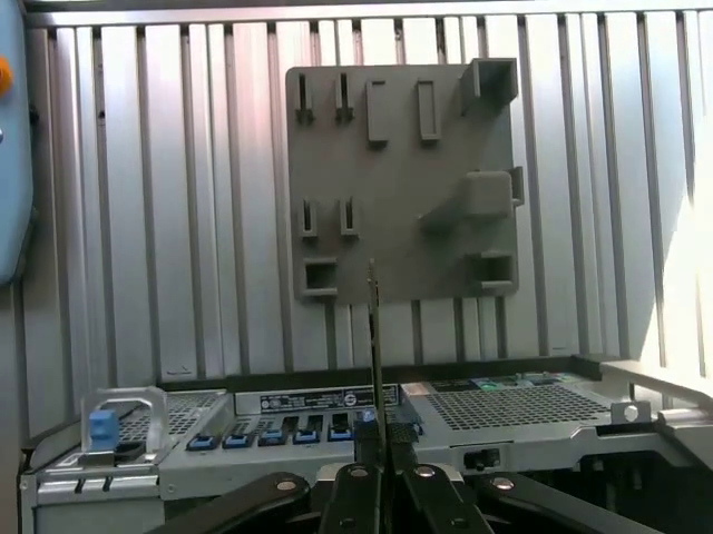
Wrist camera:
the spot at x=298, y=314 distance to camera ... 40.4 cm
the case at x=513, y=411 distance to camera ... 29.4 cm
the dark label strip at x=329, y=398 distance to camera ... 38.5 cm
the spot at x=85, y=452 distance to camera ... 23.7 cm
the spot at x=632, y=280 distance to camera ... 41.8 cm
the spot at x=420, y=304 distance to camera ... 41.0 cm
